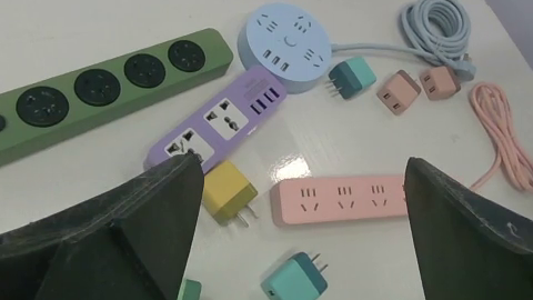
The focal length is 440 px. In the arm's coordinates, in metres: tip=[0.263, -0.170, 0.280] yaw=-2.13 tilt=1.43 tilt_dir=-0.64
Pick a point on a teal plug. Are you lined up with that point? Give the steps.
Teal plug: at (351, 77)
Going straight down, the gripper lands at: (161, 276)
Offset right in the picture ≈ 0.176 m
Offset up in the picture ≈ 0.240 m
Picture right, in the arm's axes = (cos(yaw), sin(yaw)) = (cos(-2.13), sin(-2.13)) = (-0.531, -0.848)
Picture up, in the arm's axes = (-sin(yaw), cos(yaw)) = (0.848, -0.531)
Move = offset right × picture right + offset up × picture up = 0.176 × (-0.531, -0.848) + 0.240 × (0.848, -0.531) = (0.110, -0.277) m
Goal = tip + move = (0.263, -0.170) + (0.110, -0.277) = (0.373, -0.447) m
Distance to move = √(0.110² + (-0.277)²) = 0.298 m
Lined up (within 0.02 m)? 0.298 ≥ 0.02, so no
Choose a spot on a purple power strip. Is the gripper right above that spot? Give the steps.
Purple power strip: at (230, 116)
Going straight down, the gripper lands at: (161, 276)
Offset right in the picture ≈ 0.034 m
Offset up in the picture ≈ 0.147 m
Picture right, in the arm's axes = (cos(yaw), sin(yaw)) = (cos(-2.13), sin(-2.13)) = (-0.531, -0.848)
Picture up, in the arm's axes = (-sin(yaw), cos(yaw)) = (0.848, -0.531)
Move = offset right × picture right + offset up × picture up = 0.034 × (-0.531, -0.848) + 0.147 × (0.848, -0.531) = (0.107, -0.107) m
Goal = tip + move = (0.263, -0.170) + (0.107, -0.107) = (0.370, -0.277) m
Distance to move = √(0.107² + (-0.107)²) = 0.151 m
Lined up (within 0.02 m)? 0.151 ≥ 0.02, so no
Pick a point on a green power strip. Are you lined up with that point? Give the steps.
Green power strip: at (6, 127)
Going straight down, the gripper lands at: (161, 276)
Offset right in the picture ≈ -0.139 m
Offset up in the picture ≈ 0.094 m
Picture right, in the arm's axes = (cos(yaw), sin(yaw)) = (cos(-2.13), sin(-2.13)) = (-0.531, -0.848)
Picture up, in the arm's axes = (-sin(yaw), cos(yaw)) = (0.848, -0.531)
Move = offset right × picture right + offset up × picture up = -0.139 × (-0.531, -0.848) + 0.094 × (0.848, -0.531) = (0.154, 0.068) m
Goal = tip + move = (0.263, -0.170) + (0.154, 0.068) = (0.417, -0.102) m
Distance to move = √(0.154² + 0.068²) = 0.168 m
Lined up (within 0.02 m)? 0.168 ≥ 0.02, so no
